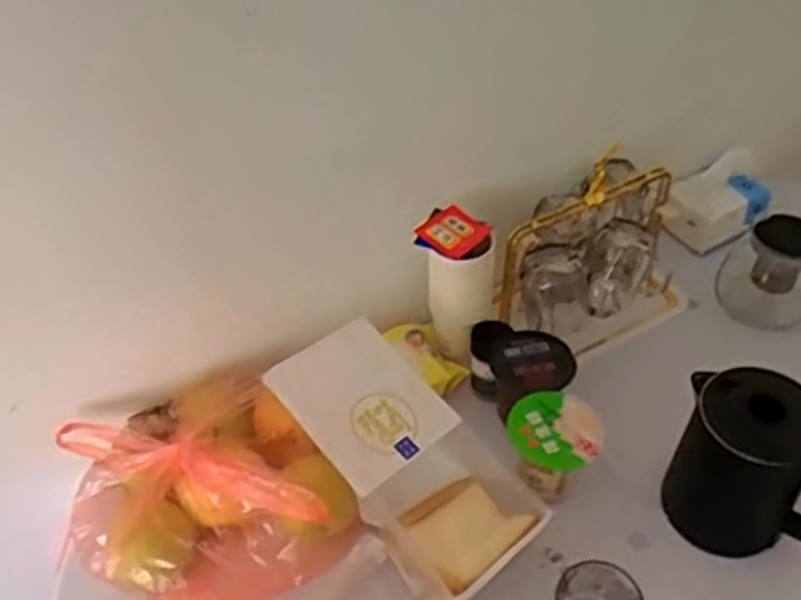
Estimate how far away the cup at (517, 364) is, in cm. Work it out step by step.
Edge pixels: (473, 371), (577, 371)
Physical size ≈ 11.6 cm
Apparent size = 577 − 473 = 104 px
Focal length ≈ 830 px
Distance = focal length × physical size / apparent size = 830 × 11.6 / 104 = 92.6 cm
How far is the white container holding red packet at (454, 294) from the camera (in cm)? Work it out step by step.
Edge pixels: (433, 209), (467, 364)
Physical size ≈ 18.6 cm
Apparent size = √((467 − 433)² + (364 − 209)²) = 159 px
Distance = focal length × physical size / apparent size = 830 × 18.6 / 159 = 97.1 cm
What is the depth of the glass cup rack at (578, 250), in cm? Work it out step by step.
Edge pixels: (611, 146), (609, 347)
Physical size ≈ 24.3 cm
Apparent size = √((611 − 609)² + (347 − 146)²) = 201 px
Distance = focal length × physical size / apparent size = 830 × 24.3 / 201 = 100.3 cm
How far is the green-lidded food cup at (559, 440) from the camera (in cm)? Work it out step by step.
Edge pixels: (588, 404), (520, 477)
Physical size ≈ 10.3 cm
Apparent size = √((588 − 520)² + (477 − 404)²) = 100 px
Distance = focal length × physical size / apparent size = 830 × 10.3 / 100 = 85.5 cm
